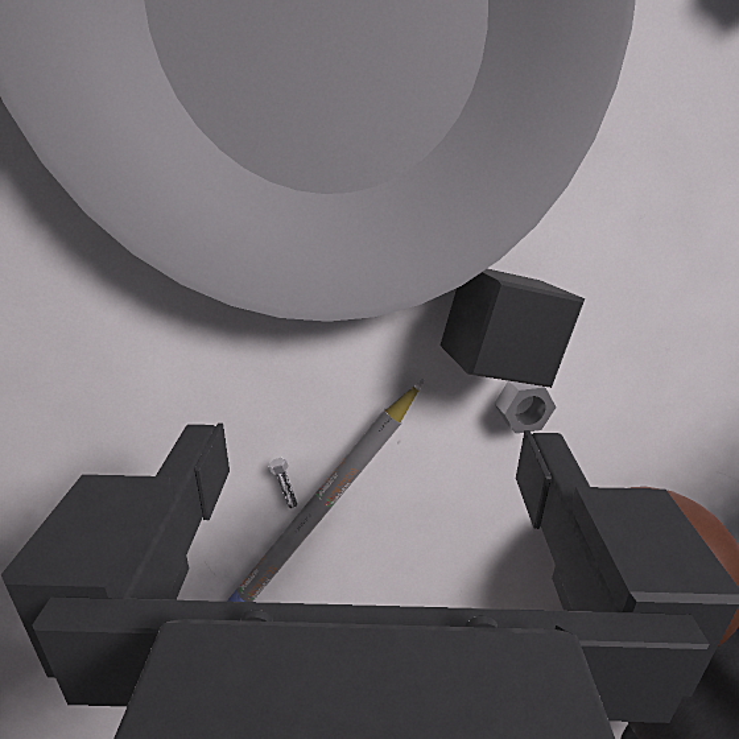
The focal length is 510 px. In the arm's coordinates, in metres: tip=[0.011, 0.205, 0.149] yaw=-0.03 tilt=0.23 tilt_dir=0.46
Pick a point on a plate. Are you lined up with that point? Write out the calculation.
Plate: at (313, 135)
Going straight down, the gripper lands at: (341, 367)
Error right in the image ≈ -0.009 m
Error up in the image ≈ 0.080 m
Image right, in the arm's axes = (cos(yaw), sin(yaw)) = (cos(-0.03), sin(-0.03)) = (1.000, -0.030)
Image up, in the arm's axes = (-sin(yaw), cos(yaw)) = (0.030, 1.000)
Move = error right * image right + error up * image up = -0.009 * (1.000, -0.030) + 0.080 * (0.030, 1.000) = (-0.007, 0.080) m
Goal = tip + move = (0.011, 0.205) + (-0.007, 0.080) = (0.004, 0.285) m
Length of the move = sqrt((-0.007)^2 + 0.080^2) = 0.080 m
Lined up (within 0.02 m)? 0.080 >= 0.02, so no
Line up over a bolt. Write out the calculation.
Bolt: at (283, 478)
Going straight down, the gripper lands at: (341, 367)
Error right in the image ≈ -0.024 m
Error up in the image ≈ -0.043 m
Image right, in the arm's axes = (cos(yaw), sin(yaw)) = (cos(-0.03), sin(-0.03)) = (1.000, -0.030)
Image up, in the arm's axes = (-sin(yaw), cos(yaw)) = (0.030, 1.000)
Move = error right * image right + error up * image up = -0.024 * (1.000, -0.030) + (-0.043) * (0.030, 1.000) = (-0.025, -0.042) m
Goal = tip + move = (0.011, 0.205) + (-0.025, -0.042) = (-0.014, 0.163) m
Length of the move = sqrt((-0.025)^2 + (-0.042)^2) = 0.049 m
Lined up to begin with (within 0.02 m)? 0.049 >= 0.02, so no
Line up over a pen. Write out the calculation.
Pen: at (325, 498)
Going straight down, the gripper lands at: (341, 367)
Error right in the image ≈ -0.007 m
Error up in the image ≈ -0.052 m
Image right, in the arm's axes = (cos(yaw), sin(yaw)) = (cos(-0.03), sin(-0.03)) = (1.000, -0.030)
Image up, in the arm's axes = (-sin(yaw), cos(yaw)) = (0.030, 1.000)
Move = error right * image right + error up * image up = -0.007 * (1.000, -0.030) + (-0.052) * (0.030, 1.000) = (-0.009, -0.052) m
Goal = tip + move = (0.011, 0.205) + (-0.009, -0.052) = (0.002, 0.153) m
Length of the move = sqrt((-0.009)^2 + (-0.052)^2) = 0.053 m
Lined up to begin with (within 0.02 m)? 0.053 >= 0.02, so no
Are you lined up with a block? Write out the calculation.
Block: at (511, 327)
Going straight down, the gripper lands at: (341, 367)
Error right in the image ≈ 0.051 m
Error up in the image ≈ 0.024 m
Image right, in the arm's axes = (cos(yaw), sin(yaw)) = (cos(-0.03), sin(-0.03)) = (1.000, -0.030)
Image up, in the arm's axes = (-sin(yaw), cos(yaw)) = (0.030, 1.000)
Move = error right * image right + error up * image up = 0.051 * (1.000, -0.030) + 0.024 * (0.030, 1.000) = (0.052, 0.022) m
Goal = tip + move = (0.011, 0.205) + (0.052, 0.022) = (0.063, 0.227) m
Length of the move = sqrt(0.052^2 + 0.022^2) = 0.056 m
Lined up (within 0.02 m)? 0.056 >= 0.02, so no
